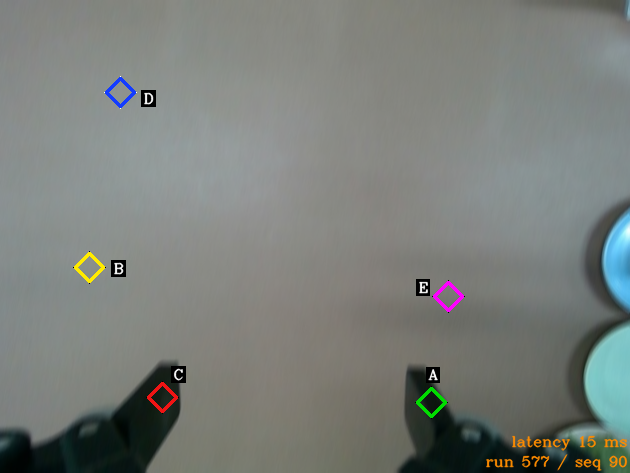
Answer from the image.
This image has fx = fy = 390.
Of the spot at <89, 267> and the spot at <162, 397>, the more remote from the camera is the spot at <89, 267>.
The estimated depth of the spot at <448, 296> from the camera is 0.64 metres.
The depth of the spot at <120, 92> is 0.63 metres.
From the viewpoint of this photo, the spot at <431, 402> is 0.12 metres away.
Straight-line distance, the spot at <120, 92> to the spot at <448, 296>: 0.64 metres.
